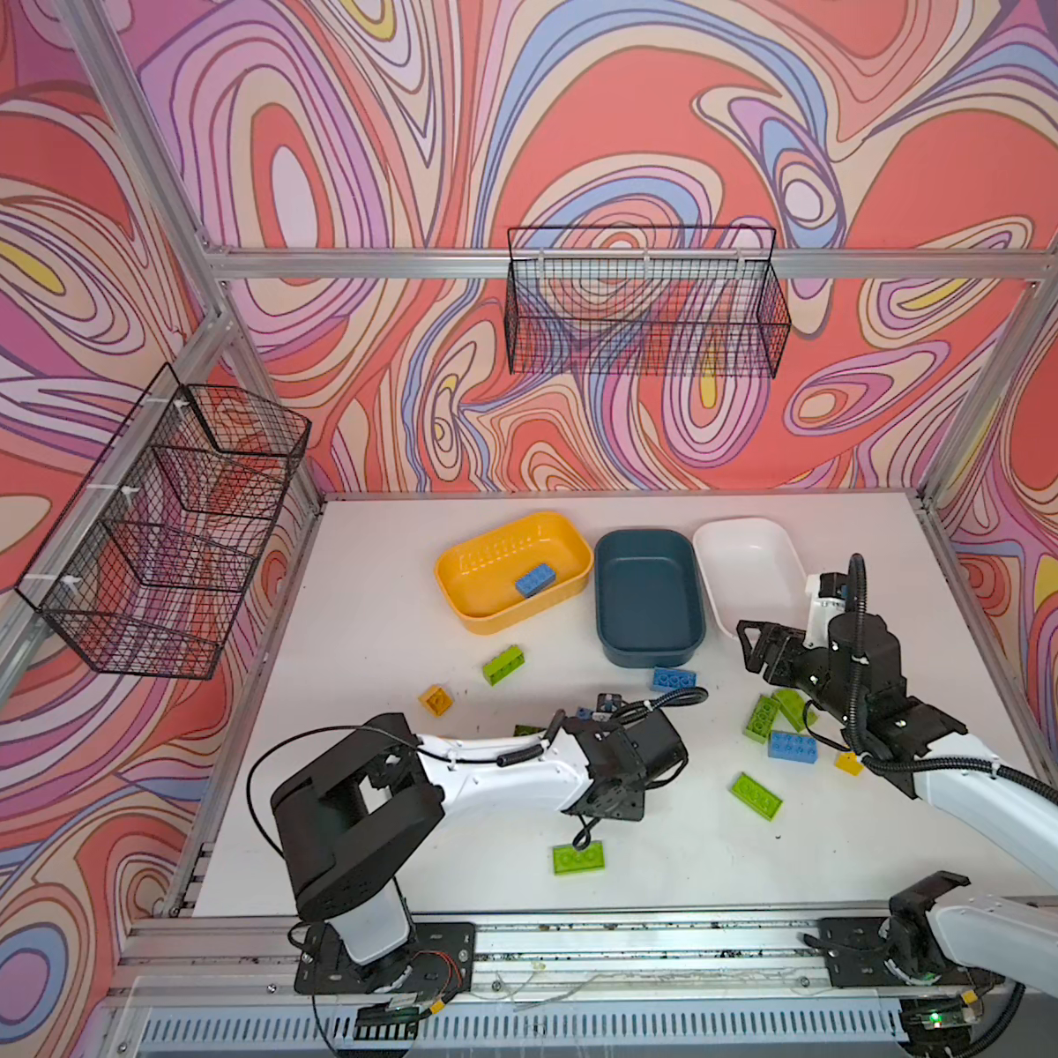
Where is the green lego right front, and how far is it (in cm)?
(763, 800), 86.3 cm
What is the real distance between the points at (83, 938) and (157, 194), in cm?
88.8
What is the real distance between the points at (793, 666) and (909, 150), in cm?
69.0
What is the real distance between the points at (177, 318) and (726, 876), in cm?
104.2
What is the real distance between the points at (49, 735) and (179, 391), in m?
0.43
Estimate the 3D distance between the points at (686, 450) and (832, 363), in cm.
29.2
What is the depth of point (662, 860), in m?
0.81
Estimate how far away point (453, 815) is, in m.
0.50
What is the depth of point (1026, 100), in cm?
80.8
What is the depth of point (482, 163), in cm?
86.2
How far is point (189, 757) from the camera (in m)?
0.89
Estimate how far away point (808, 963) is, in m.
0.75
